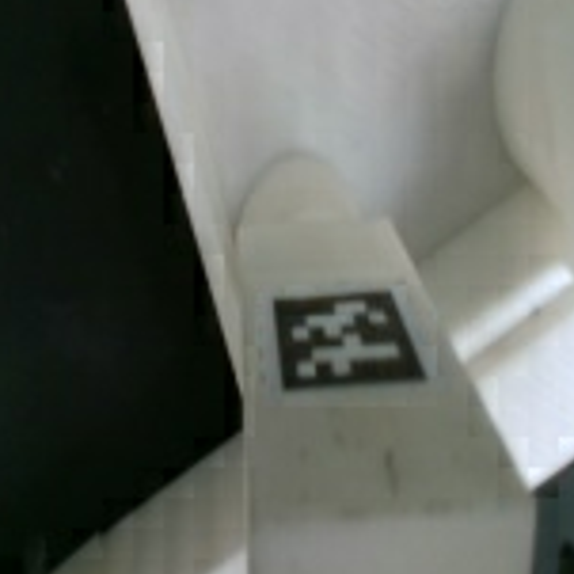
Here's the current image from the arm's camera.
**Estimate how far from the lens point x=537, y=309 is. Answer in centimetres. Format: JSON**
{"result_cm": 13.5}

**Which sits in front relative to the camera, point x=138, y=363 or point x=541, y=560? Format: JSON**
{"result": "point x=138, y=363"}

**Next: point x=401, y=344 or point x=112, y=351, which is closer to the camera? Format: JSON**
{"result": "point x=401, y=344"}

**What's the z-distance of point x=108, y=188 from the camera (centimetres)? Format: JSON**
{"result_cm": 14.3}

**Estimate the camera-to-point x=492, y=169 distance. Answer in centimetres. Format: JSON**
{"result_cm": 15.3}

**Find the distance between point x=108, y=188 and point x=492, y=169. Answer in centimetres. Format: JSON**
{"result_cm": 9.5}

